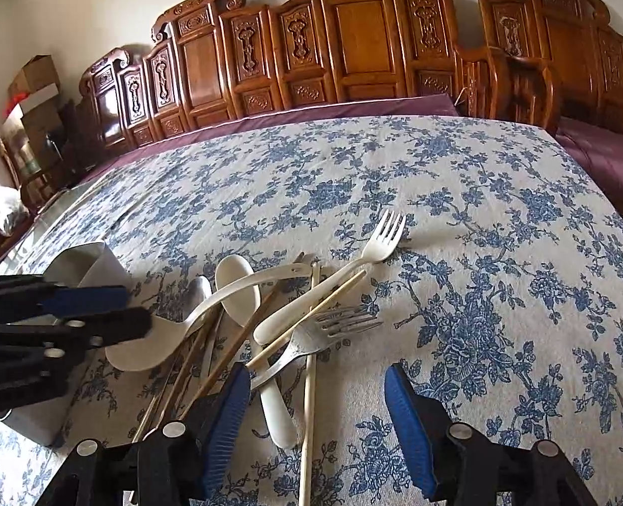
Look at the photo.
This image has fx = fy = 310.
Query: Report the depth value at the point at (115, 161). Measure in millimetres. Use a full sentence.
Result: The z-distance from the camera to the point at (115, 161) is 1400 millimetres.
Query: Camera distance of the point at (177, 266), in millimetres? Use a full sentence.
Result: Seen from the camera, the point at (177, 266) lies at a depth of 294 millimetres.
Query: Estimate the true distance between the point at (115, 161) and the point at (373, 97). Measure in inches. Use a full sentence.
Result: Going straight from the point at (115, 161) to the point at (373, 97) covers 52.7 inches.
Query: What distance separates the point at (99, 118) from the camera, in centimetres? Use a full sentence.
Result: The point at (99, 118) is at a depth of 144.5 centimetres.
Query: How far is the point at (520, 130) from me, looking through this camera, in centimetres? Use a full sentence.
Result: The z-distance from the camera to the point at (520, 130) is 42.0 centimetres.
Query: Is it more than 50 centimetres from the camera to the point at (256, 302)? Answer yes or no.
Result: no
